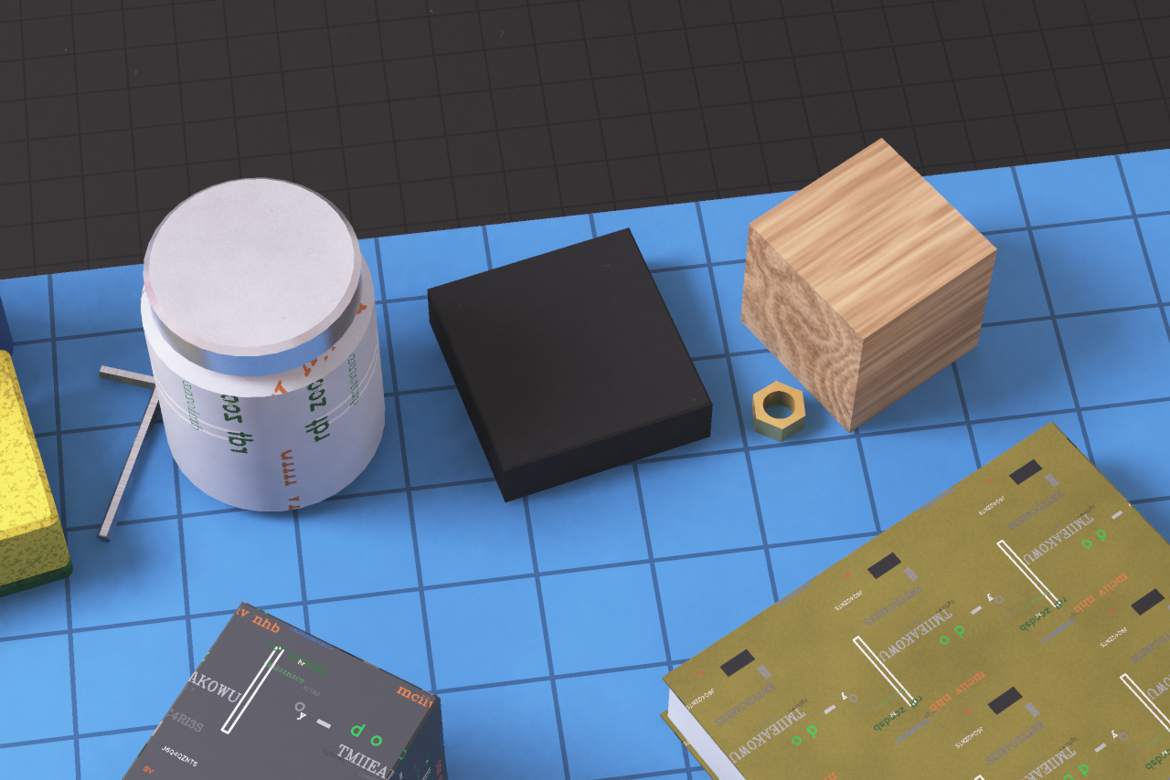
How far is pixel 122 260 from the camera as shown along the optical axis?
6.649ft

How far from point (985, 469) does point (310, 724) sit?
238mm

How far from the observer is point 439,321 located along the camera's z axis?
0.985 m

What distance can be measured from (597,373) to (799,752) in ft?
0.487

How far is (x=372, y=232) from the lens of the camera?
2040 mm

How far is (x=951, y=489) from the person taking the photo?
3.094ft

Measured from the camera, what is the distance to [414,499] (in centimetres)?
97.0

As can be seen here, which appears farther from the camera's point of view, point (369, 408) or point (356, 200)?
point (356, 200)

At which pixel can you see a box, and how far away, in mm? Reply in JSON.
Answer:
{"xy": [569, 363], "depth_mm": 973}

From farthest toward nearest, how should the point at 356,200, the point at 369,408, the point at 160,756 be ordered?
the point at 356,200 → the point at 369,408 → the point at 160,756

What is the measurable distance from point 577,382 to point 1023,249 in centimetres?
16.7

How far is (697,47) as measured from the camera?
2127 mm

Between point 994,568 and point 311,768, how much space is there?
22.8cm

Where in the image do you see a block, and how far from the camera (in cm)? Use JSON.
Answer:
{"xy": [866, 284], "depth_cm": 94.8}

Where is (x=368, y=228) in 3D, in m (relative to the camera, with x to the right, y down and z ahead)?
(-0.146, -0.109, 2.042)

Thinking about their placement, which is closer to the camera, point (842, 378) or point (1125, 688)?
point (1125, 688)

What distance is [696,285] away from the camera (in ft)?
3.331

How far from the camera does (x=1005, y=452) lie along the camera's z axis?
0.950m

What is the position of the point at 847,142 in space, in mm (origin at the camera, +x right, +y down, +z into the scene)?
(181, -171, 2083)
